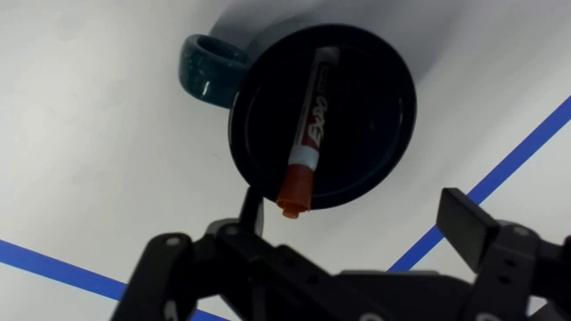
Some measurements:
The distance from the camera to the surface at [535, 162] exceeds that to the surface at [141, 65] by 10.3cm.
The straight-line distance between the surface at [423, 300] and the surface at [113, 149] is 23.8cm.
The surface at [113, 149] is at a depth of 24.9cm.
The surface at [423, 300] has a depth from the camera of 8.6cm.
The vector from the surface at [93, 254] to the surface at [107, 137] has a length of 11.8cm.
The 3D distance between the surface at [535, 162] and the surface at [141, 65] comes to 36.9cm.
